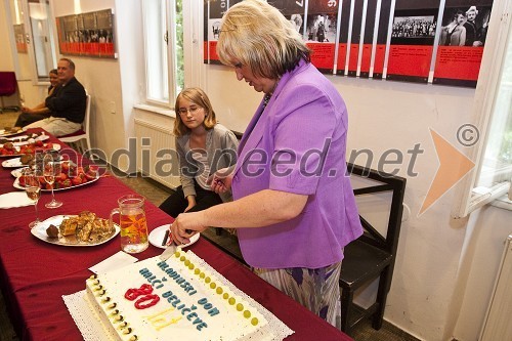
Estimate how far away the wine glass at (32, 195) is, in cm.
142.0
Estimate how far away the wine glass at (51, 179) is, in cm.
162.2
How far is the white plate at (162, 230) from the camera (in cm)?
132.5
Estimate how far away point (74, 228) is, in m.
1.312
